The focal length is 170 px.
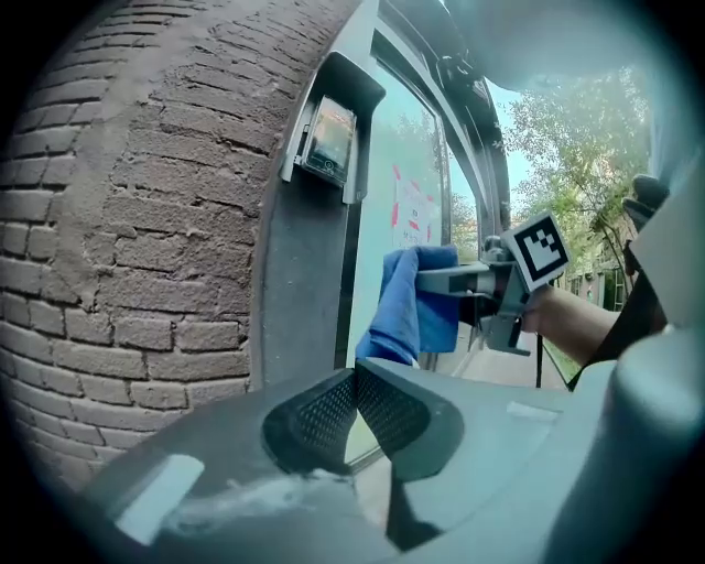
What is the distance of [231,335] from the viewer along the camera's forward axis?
0.261 m

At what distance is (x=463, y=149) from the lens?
1.340 meters

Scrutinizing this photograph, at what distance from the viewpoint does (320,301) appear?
0.255 m

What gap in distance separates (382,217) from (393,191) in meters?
0.152

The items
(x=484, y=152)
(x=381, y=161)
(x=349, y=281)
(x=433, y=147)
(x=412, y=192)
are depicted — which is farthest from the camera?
(x=484, y=152)

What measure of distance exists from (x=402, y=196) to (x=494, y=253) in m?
0.623

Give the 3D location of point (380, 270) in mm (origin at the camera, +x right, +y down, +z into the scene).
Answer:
(97, -33, 616)

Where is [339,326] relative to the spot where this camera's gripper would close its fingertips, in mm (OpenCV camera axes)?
(-55, 97, 402)

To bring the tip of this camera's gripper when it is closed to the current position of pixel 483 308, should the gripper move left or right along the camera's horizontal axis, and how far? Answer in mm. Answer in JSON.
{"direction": "right", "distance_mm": 153}

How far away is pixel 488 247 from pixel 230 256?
405 millimetres

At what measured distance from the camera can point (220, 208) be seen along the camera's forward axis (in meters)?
0.236

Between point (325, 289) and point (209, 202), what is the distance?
25.9cm

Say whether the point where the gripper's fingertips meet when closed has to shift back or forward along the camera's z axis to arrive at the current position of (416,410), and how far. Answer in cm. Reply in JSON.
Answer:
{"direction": "back", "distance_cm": 5.2}

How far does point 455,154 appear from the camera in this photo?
4.528 feet

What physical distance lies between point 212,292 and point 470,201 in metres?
2.530

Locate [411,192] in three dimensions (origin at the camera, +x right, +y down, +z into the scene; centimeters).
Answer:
(27.2, -41.8, 72.3)

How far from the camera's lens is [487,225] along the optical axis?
257.5cm

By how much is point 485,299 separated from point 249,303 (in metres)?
0.376

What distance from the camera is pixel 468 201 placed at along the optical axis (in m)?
1.676

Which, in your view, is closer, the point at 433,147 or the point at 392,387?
the point at 392,387

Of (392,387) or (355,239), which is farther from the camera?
(355,239)

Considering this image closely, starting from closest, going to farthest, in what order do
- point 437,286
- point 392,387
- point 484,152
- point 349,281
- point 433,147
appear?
1. point 392,387
2. point 437,286
3. point 349,281
4. point 433,147
5. point 484,152

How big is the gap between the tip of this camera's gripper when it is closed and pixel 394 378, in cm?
3.4

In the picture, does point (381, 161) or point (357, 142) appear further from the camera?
point (381, 161)

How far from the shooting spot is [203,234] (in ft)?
0.723

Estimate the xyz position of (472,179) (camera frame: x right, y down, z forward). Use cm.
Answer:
(153.3, -131.3, 171.5)

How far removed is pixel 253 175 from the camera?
0.867 ft
